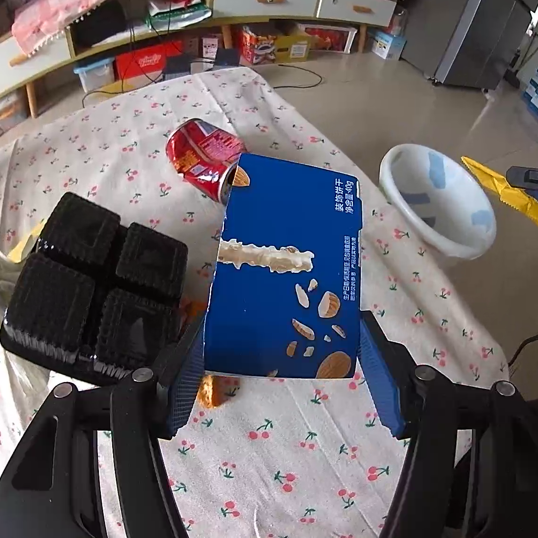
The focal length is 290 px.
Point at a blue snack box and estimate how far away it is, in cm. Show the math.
Location: (293, 222)
Opposite edges: (217, 260), (360, 278)
Size in pixels = √((360 − 217)² + (278 − 260)²) = 144 px
Real size ≈ 5.5 cm
Depth = focal length × real size / size in pixels = 290 × 5.5 / 144 = 11.1 cm
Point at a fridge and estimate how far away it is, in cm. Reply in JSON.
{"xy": [481, 39], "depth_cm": 109.4}
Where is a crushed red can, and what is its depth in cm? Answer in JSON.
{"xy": [204, 154], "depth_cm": 24.9}
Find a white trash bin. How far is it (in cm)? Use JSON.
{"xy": [439, 199], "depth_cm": 43.6}
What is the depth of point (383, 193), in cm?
32.8
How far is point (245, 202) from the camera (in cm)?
10.9
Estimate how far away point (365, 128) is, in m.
0.93
